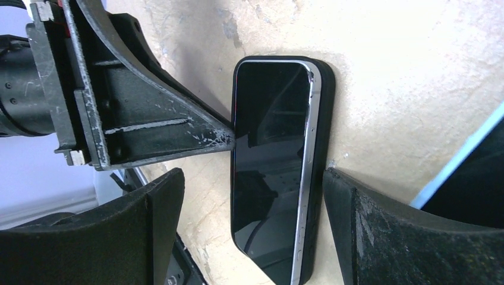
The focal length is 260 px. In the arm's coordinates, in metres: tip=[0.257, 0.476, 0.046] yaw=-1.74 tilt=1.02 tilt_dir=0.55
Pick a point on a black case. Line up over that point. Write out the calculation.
Black case: at (328, 92)
Going straight down, the gripper lands at: (275, 167)
Offset right in the image ≈ 0.031 m
Offset up in the image ≈ 0.045 m
Image right, in the arm's axes = (cos(yaw), sin(yaw)) = (cos(-1.74), sin(-1.74)) = (-0.168, -0.986)
Image up, in the arm's axes = (-sin(yaw), cos(yaw)) = (0.986, -0.168)
Move = offset right * image right + offset up * image up = 0.031 * (-0.168, -0.986) + 0.045 * (0.986, -0.168) = (0.039, -0.038) m
Target = tip + move = (0.257, 0.476) + (0.039, -0.038) = (0.296, 0.438) m
Length of the move = sqrt(0.039^2 + (-0.038)^2) = 0.054 m
Lined up to begin with (within 0.02 m)? 0.054 >= 0.02, so no
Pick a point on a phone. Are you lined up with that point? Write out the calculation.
Phone: at (284, 87)
Going straight down, the gripper lands at: (275, 167)
Offset right in the image ≈ 0.008 m
Offset up in the image ≈ 0.048 m
Image right, in the arm's axes = (cos(yaw), sin(yaw)) = (cos(-1.74), sin(-1.74)) = (-0.168, -0.986)
Image up, in the arm's axes = (-sin(yaw), cos(yaw)) = (0.986, -0.168)
Move = offset right * image right + offset up * image up = 0.008 * (-0.168, -0.986) + 0.048 * (0.986, -0.168) = (0.046, -0.016) m
Target = tip + move = (0.257, 0.476) + (0.046, -0.016) = (0.303, 0.460) m
Length of the move = sqrt(0.046^2 + (-0.016)^2) = 0.049 m
Lined up (within 0.02 m)? 0.049 >= 0.02, so no
